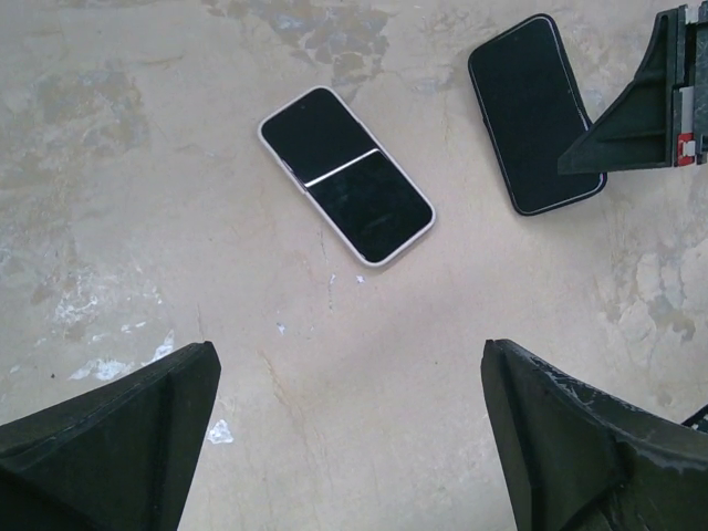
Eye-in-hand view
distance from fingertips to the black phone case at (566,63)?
330 millimetres
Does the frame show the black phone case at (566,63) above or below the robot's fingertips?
above
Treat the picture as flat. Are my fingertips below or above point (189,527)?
above
